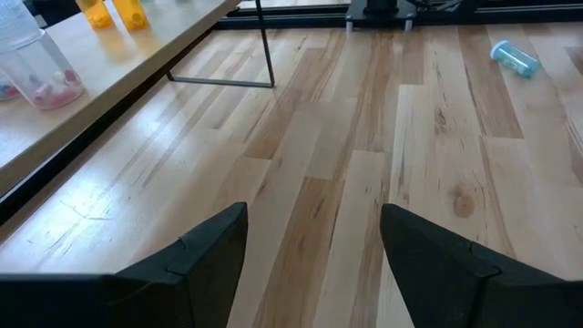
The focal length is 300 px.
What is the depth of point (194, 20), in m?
0.28
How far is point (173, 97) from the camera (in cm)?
48.1
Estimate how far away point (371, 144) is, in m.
0.34
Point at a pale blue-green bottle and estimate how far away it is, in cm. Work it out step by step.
Position in the image: (506, 54)
Opposite edges: (494, 46), (536, 70)
Size in pixels = sqrt((536 - 494)^2 + (70 - 46)^2) = 48 px
Physical size ≈ 6.5 cm
Depth = focal length * physical size / size in pixels = 300 * 6.5 / 48 = 40.6 cm
